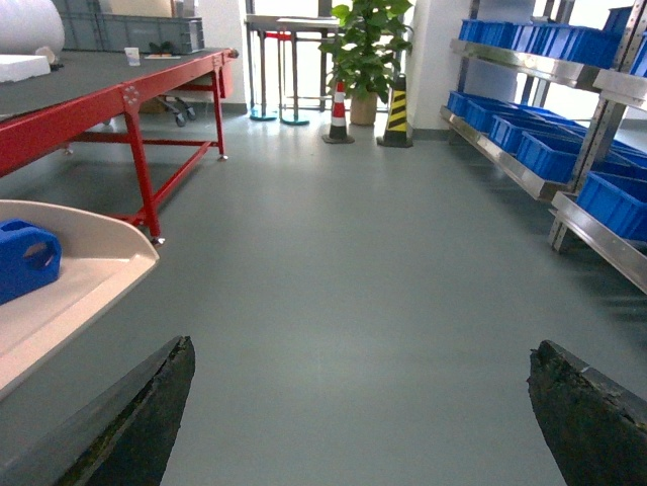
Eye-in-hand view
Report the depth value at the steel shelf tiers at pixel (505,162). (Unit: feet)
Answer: I'd say 8.3 feet.
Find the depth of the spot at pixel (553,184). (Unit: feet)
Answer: Around 7.0 feet.
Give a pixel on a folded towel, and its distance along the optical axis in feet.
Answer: I can't tell, because I don't see any folded towel.
